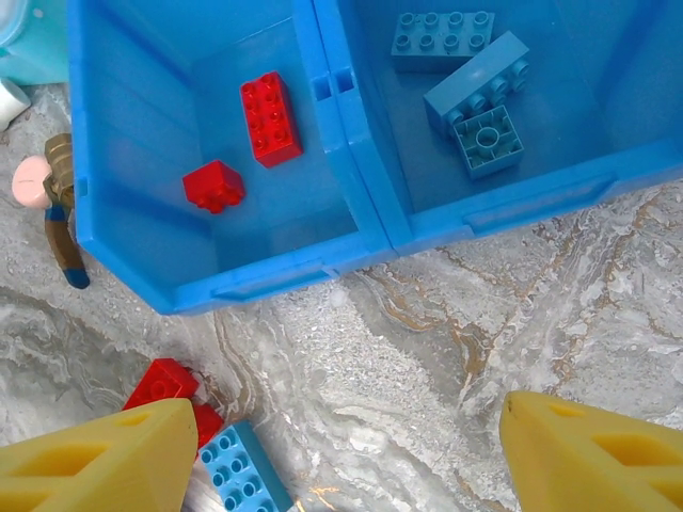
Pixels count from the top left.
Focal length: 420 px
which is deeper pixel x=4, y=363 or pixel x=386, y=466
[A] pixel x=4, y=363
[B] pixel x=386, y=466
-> [A] pixel x=4, y=363
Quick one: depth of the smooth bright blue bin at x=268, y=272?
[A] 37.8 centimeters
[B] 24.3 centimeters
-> [B] 24.3 centimeters
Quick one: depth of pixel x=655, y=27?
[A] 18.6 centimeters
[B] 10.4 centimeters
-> [A] 18.6 centimeters
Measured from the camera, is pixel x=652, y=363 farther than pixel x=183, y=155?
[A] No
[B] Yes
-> [A] No
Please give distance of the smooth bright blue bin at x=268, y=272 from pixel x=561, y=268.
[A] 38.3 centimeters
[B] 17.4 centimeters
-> [B] 17.4 centimeters
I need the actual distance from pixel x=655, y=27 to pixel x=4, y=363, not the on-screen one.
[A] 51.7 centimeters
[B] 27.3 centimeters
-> [A] 51.7 centimeters
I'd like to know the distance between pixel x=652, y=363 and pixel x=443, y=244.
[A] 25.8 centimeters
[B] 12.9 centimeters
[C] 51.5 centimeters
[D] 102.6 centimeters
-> [B] 12.9 centimeters
